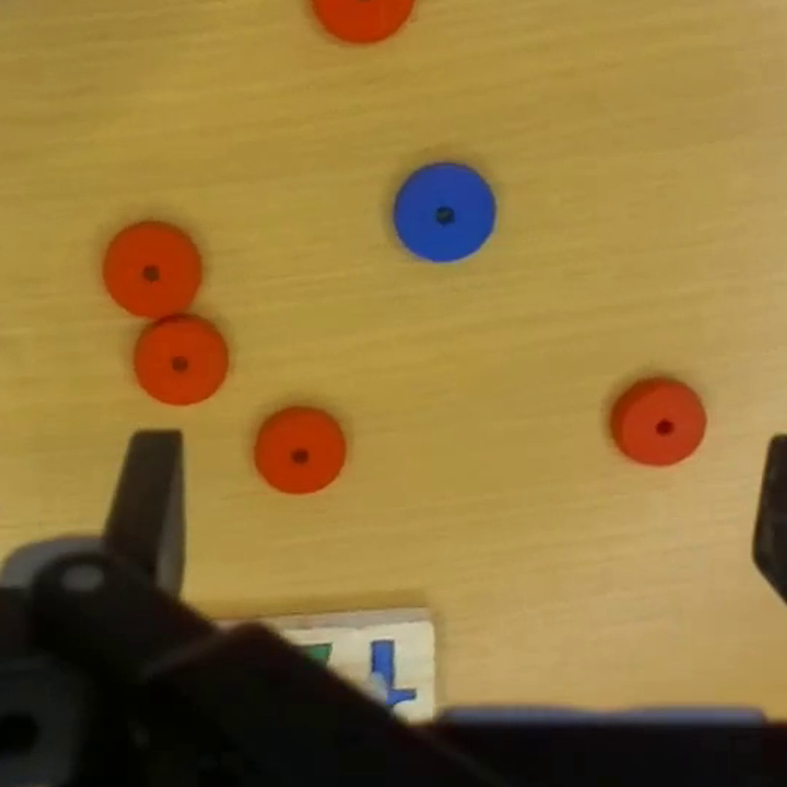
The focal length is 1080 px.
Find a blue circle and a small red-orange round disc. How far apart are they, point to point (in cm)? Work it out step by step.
Blue circle: at (447, 203), depth ≈ 40.6 cm
Small red-orange round disc: at (656, 421), depth ≈ 43.6 cm
Offset across the image ≈ 12.3 cm
Depth offset = 43.6 - 40.6 = 3.0 cm
Distance = √(offset across the image² + depth offset²) = √(12.3² + 3.0²) = 12.7 cm
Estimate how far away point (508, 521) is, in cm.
46.2
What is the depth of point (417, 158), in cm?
40.7
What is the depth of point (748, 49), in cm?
39.4
